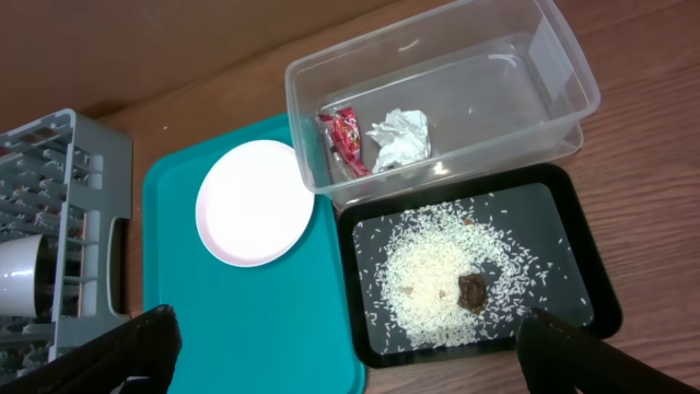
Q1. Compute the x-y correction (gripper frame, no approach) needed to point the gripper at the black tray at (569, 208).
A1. It's 9.7 inches to the right and 4.1 inches down.

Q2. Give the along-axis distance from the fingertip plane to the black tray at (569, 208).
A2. That'd be 11.1 inches.

